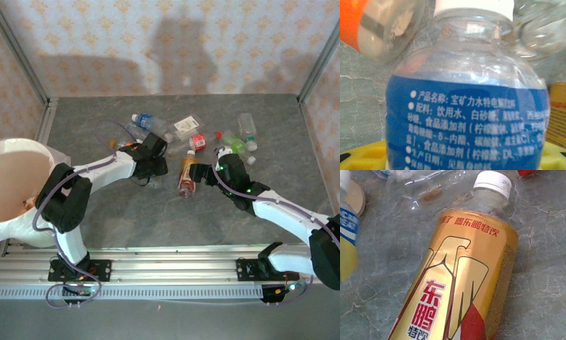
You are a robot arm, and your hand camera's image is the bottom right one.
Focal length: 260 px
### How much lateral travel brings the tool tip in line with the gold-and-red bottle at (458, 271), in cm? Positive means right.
-0.2

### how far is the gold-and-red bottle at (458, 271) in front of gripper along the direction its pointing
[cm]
6.9

